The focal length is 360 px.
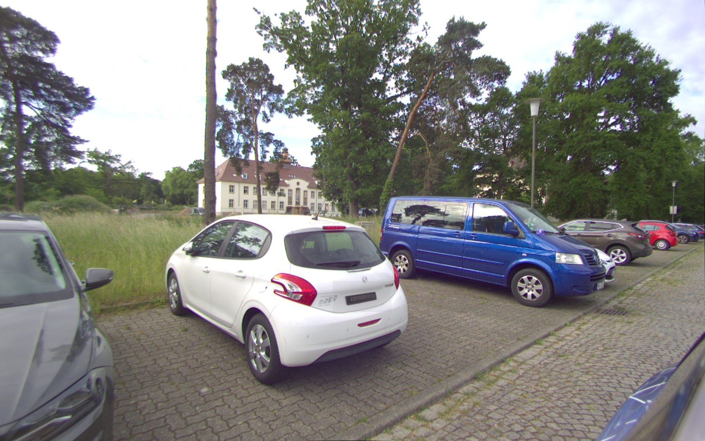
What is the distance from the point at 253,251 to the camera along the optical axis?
362 centimetres

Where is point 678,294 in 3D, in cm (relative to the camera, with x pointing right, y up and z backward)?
(709, -161, -782)

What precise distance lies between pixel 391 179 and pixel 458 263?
99.0 ft

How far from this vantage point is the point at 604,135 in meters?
44.1

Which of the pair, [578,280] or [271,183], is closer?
[578,280]

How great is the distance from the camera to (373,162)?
4162 centimetres

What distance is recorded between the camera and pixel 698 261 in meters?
13.7

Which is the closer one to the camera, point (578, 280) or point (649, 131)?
point (578, 280)

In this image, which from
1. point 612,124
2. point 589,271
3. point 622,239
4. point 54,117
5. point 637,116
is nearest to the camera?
point 589,271

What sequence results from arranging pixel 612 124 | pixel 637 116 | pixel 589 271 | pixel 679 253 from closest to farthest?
pixel 589 271
pixel 679 253
pixel 637 116
pixel 612 124

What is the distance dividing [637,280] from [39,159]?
47.7 m

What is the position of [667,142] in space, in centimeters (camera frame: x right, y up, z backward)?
(3746, 831, -4269)

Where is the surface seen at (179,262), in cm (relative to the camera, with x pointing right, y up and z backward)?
(-233, -62, -504)

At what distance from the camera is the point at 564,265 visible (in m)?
6.27

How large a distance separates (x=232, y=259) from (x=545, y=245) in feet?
17.7

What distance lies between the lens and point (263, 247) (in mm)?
3552

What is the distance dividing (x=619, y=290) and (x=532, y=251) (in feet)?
10.4

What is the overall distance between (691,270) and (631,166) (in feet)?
132

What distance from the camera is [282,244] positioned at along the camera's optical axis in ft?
11.4

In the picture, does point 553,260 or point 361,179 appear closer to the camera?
point 553,260

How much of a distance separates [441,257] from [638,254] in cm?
930

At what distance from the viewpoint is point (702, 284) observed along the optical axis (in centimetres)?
887

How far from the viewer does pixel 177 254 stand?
202 inches
